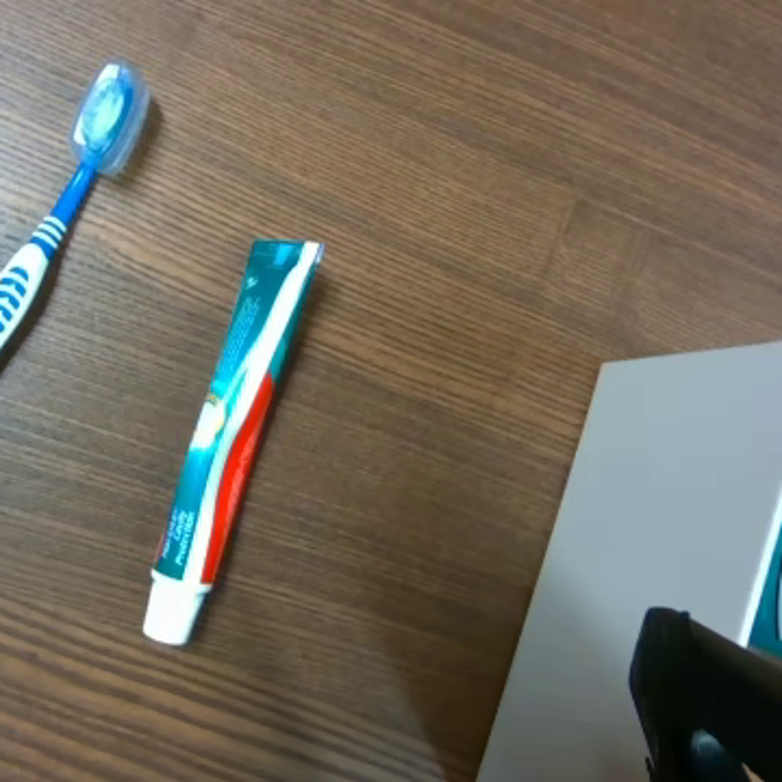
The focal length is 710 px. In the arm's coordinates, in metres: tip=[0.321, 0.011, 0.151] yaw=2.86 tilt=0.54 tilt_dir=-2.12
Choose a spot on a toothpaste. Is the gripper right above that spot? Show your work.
Toothpaste: at (218, 465)
Spot straight below the gripper: (227, 518)
Error right in the image ≈ -0.004 m
Error up in the image ≈ 0.018 m
Image right, in the arm's axes = (cos(yaw), sin(yaw)) = (cos(2.86), sin(2.86)) = (-0.961, 0.278)
Image up, in the arm's axes = (-sin(yaw), cos(yaw)) = (-0.278, -0.961)
Move = error right · image right + error up · image up = -0.004 · (-0.961, 0.278) + 0.018 · (-0.278, -0.961) = (-0.001, -0.018) m
Target = tip + move = (0.321, 0.011) + (-0.001, -0.018) = (0.320, -0.007) m
Distance to move = √((-0.001)² + (-0.018)²) = 0.018 m
Lined up (within 0.02 m)? 0.018 < 0.02, so yes
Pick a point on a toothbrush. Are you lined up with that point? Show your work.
Toothbrush: at (107, 129)
Spot straight below the gripper: (227, 518)
Error right in the image ≈ -0.042 m
Error up in the image ≈ 0.128 m
Image right, in the arm's axes = (cos(yaw), sin(yaw)) = (cos(2.86), sin(2.86)) = (-0.961, 0.278)
Image up, in the arm's axes = (-sin(yaw), cos(yaw)) = (-0.278, -0.961)
Move = error right · image right + error up · image up = -0.042 · (-0.961, 0.278) + 0.128 · (-0.278, -0.961) = (0.005, -0.135) m
Target = tip + move = (0.321, 0.011) + (0.005, -0.135) = (0.326, -0.124) m
Distance to move = √(0.005² + (-0.135)²) = 0.135 m
Lined up (within 0.02 m)? 0.135 ≥ 0.02, so no
